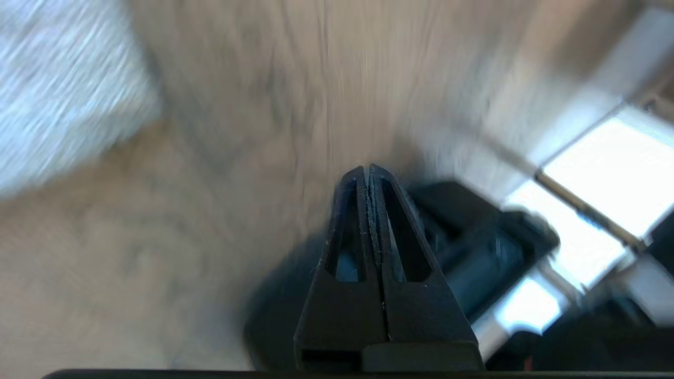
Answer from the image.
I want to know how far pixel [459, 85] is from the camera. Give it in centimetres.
Roughly 54.2 cm.
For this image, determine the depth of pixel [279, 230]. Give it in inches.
Roughly 19.1 in from the viewpoint.
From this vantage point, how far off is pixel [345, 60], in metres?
Its depth is about 0.349 m.
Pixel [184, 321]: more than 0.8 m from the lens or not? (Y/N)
N
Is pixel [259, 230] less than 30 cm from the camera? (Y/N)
N
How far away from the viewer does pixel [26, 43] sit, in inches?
Around 6.9 in.
